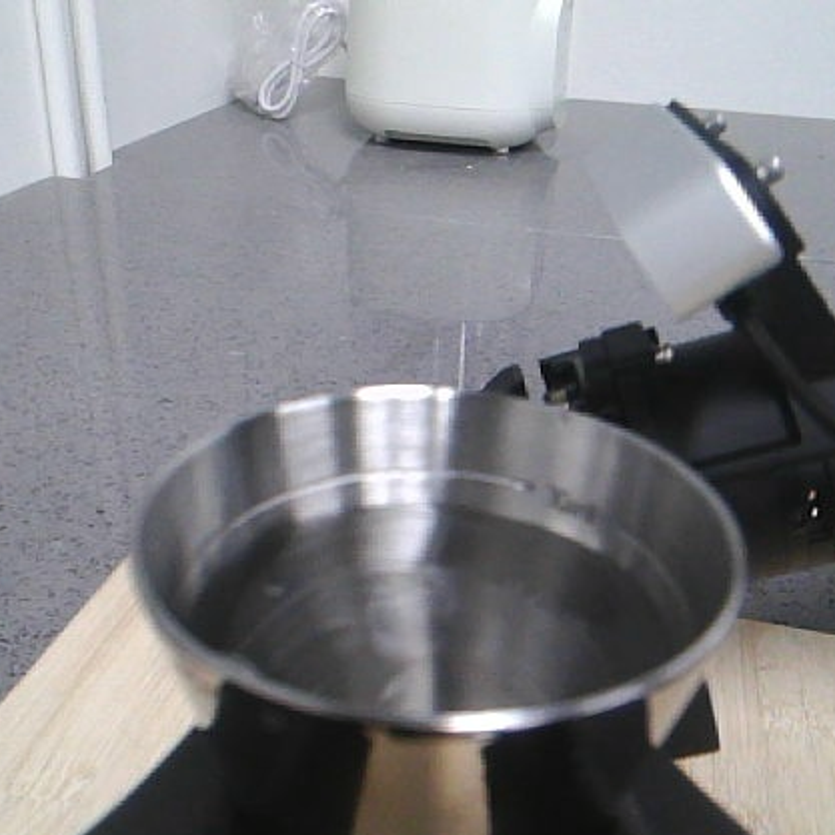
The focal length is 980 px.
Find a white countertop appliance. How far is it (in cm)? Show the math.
Location: (455, 69)
Edges: (345, 77), (563, 77)
Apparent span = 563 - 345 = 218 px
Real span: about 20.6 cm
Distance from the camera = focal length * real span / apparent span = 980 * 20.6 / 218 = 92.6 cm
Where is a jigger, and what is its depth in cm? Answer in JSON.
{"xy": [435, 603], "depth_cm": 9.9}
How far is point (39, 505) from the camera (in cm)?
37.9
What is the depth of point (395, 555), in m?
0.101
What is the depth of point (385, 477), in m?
0.102
